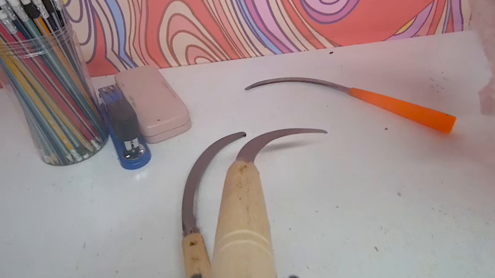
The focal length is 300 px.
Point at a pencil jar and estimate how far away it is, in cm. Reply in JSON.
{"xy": [43, 75], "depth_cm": 31.4}
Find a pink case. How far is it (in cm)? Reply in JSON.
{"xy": [160, 109], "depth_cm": 40.8}
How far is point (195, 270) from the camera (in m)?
0.247
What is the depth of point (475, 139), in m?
0.397
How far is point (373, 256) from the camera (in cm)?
27.6
